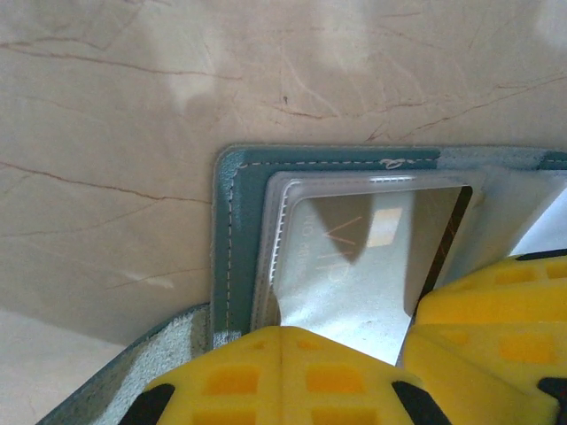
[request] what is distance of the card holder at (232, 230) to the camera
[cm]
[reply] 7.9
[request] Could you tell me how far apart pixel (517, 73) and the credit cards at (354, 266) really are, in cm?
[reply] 6.8
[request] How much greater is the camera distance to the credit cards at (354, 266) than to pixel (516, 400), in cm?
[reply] 3.2
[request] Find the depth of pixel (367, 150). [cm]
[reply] 8.4
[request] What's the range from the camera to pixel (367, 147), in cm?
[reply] 8.4
